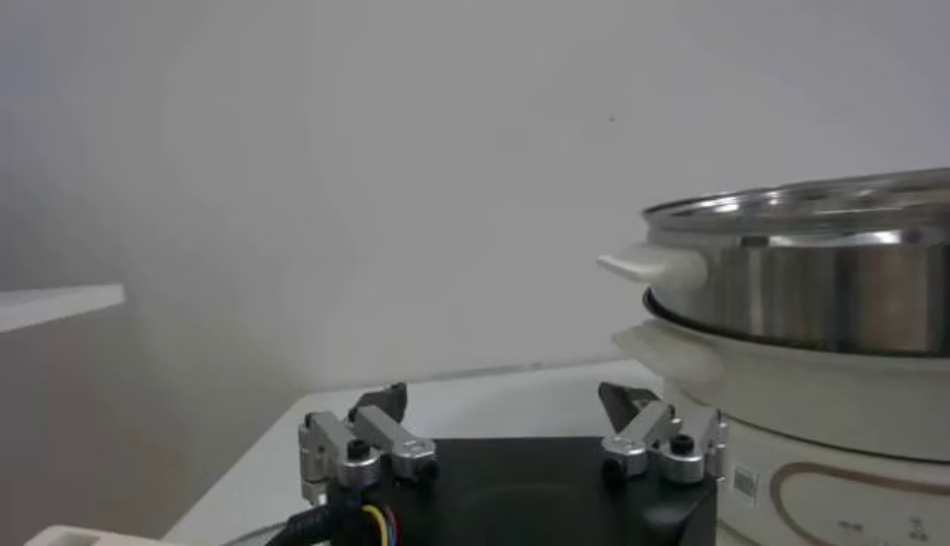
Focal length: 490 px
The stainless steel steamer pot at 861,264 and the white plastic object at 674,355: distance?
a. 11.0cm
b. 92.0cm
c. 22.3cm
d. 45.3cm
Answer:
a. 11.0cm
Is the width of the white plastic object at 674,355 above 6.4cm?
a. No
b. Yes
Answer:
a. No
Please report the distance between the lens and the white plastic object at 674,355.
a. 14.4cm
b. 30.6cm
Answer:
b. 30.6cm
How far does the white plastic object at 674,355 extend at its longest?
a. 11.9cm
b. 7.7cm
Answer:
b. 7.7cm
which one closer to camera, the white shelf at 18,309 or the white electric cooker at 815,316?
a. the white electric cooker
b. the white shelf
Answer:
a. the white electric cooker
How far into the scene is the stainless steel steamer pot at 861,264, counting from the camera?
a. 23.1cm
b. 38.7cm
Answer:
a. 23.1cm
